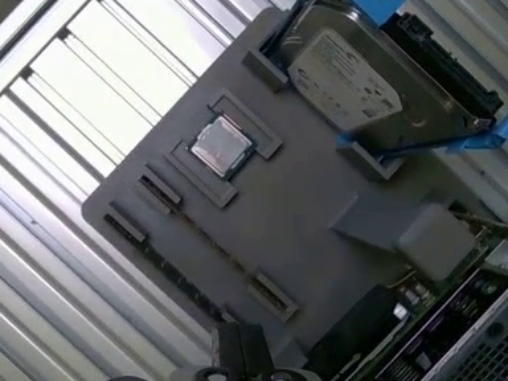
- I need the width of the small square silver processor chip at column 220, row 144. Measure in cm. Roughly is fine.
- Best guess: 4 cm.
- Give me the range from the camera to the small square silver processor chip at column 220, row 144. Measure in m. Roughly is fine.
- 0.36 m.
